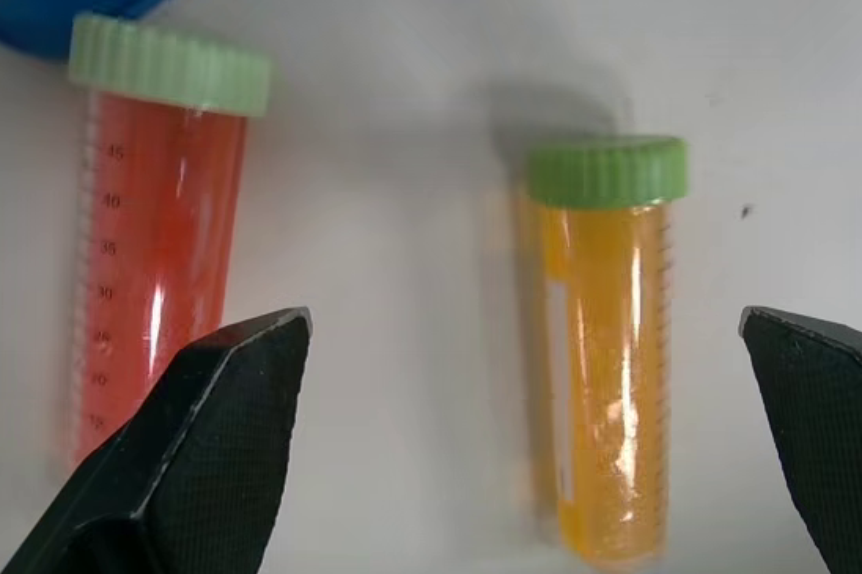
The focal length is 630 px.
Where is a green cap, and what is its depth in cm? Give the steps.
Position in the image: (147, 62)
Endpoints: (163, 102), (176, 34)
Size in the image = sqrt((176 - 163)^2 + (102 - 34)^2) = 69 px
Physical size ≈ 1.3 cm
Distance from the camera = focal length * physical size / size in the image = 630 * 1.3 / 69 = 11.9 cm
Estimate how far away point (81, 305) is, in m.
0.132
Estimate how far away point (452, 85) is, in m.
0.139
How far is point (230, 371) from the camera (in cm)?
7.2
